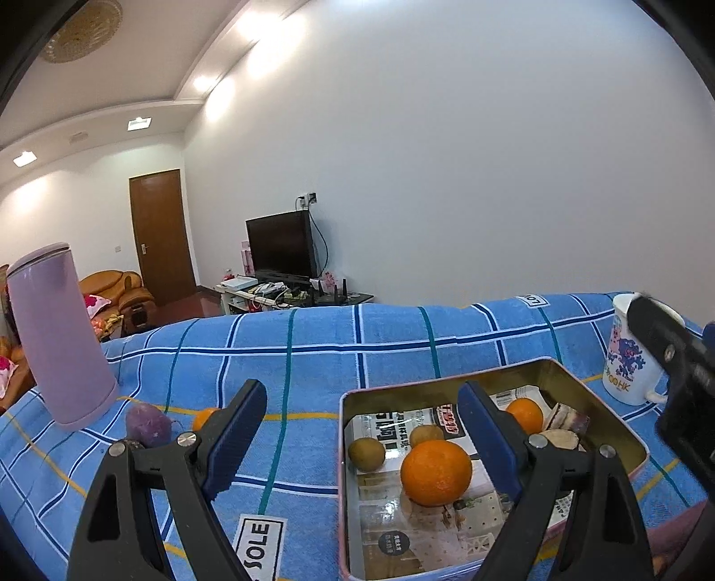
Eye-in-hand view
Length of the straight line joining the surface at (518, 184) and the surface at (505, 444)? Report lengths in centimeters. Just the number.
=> 119.4
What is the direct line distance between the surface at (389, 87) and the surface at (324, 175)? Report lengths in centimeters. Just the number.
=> 70.2
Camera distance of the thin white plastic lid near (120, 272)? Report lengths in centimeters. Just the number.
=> not in frame
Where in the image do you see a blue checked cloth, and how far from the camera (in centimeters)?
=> (313, 358), 28.9 cm
